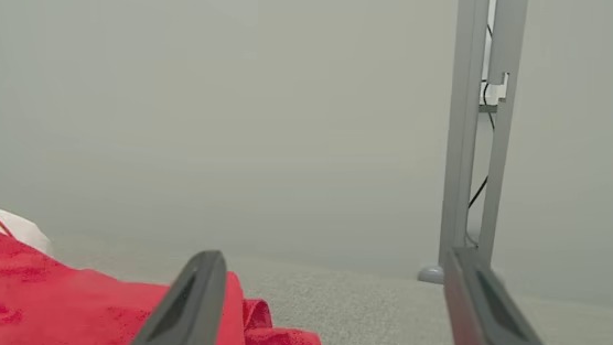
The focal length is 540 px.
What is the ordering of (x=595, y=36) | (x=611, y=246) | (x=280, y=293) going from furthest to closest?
(x=611, y=246), (x=595, y=36), (x=280, y=293)

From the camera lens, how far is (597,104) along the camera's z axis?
2.009ft

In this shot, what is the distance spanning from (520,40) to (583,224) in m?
0.240

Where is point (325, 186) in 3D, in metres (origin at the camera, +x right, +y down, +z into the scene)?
(0.027, 0.020, 0.732)

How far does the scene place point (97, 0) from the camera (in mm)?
739

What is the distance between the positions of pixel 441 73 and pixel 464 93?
3.7cm

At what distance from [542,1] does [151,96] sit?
504 mm

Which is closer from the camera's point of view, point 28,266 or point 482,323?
point 482,323

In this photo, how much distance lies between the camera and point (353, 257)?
2.467 ft

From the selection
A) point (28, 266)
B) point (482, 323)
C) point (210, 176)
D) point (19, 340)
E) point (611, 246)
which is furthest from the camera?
point (210, 176)

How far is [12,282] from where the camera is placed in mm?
340

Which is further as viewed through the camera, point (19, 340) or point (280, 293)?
point (280, 293)

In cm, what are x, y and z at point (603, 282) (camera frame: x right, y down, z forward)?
(38.1, 14.1, 67.0)

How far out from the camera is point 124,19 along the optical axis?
2.418 feet

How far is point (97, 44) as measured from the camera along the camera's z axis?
0.758m

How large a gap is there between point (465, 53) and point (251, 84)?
0.269 meters

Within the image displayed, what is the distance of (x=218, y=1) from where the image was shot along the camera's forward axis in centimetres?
69.8

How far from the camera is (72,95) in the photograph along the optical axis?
79.3cm

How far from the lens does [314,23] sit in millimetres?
675

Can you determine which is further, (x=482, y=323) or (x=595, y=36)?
(x=595, y=36)

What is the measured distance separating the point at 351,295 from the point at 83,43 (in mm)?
553

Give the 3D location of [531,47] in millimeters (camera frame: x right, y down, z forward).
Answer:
(256, -141, 619)

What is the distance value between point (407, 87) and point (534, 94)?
5.80 inches
